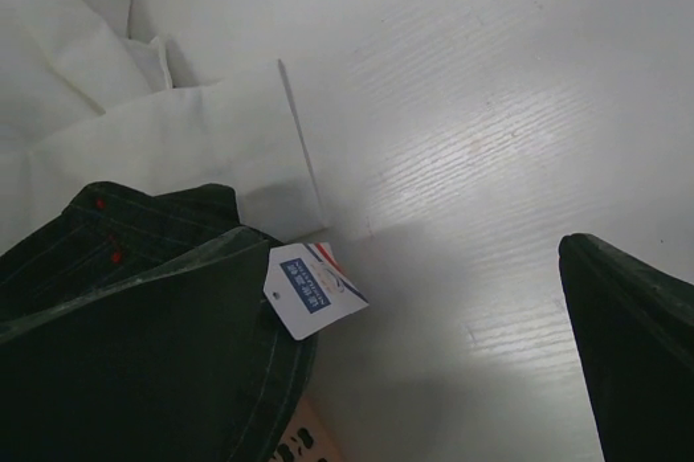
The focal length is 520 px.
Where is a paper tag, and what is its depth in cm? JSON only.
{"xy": [310, 294], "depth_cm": 25.5}
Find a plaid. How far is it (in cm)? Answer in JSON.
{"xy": [115, 234], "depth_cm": 25.1}
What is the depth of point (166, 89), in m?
0.381
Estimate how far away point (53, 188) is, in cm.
36.5
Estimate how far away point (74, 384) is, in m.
0.065
